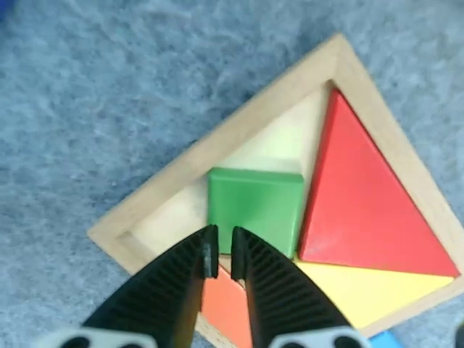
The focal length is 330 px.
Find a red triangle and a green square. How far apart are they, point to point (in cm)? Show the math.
Red triangle: at (365, 222), depth ≈ 12.6 cm
Green square: at (262, 202), depth ≈ 12.4 cm
Offset in the image plane ≈ 4.1 cm
Depth offset = 12.6 - 12.4 = 0.2 cm
Total distance = √(offset in the image plane² + depth offset²) = √(4.1² + 0.2²) = 4.1 cm
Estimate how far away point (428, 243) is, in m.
0.130
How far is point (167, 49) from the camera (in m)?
0.112
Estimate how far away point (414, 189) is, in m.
0.121
